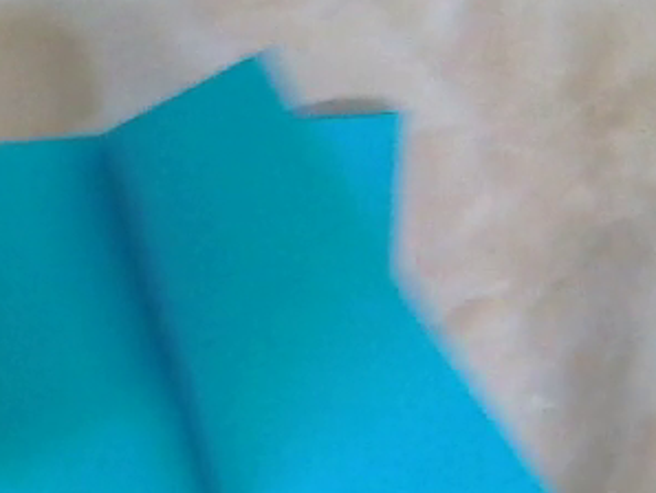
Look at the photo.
[request] Range to the point at [507, 183] in mm? Answer in JSON.
[reply] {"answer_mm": 188}
[request] how far is the point at [454, 69] from the point at [577, 86] in real life
(in mm) Answer in JSON.
[reply] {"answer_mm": 49}
[request] how about the point at [531, 20], is it farther than 110 mm from the camera
Answer in JSON.
[reply] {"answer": true}
[request] How much deeper does the point at [577, 86] sit in the image than the point at [454, 69] in mm? Answer in JSON.
[reply] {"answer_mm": 37}
[request] How much distance separates the camera from the point at [511, 388] in mm? Answer in JSON.
[reply] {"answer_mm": 207}
[request] The point at [610, 221] from the point at [511, 388], distance in mm? Answer in JSON.
[reply] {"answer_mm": 53}
[request] If I'm looking through this camera, how far away is the point at [89, 146] in mm? Answer in JSON.
[reply] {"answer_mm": 107}
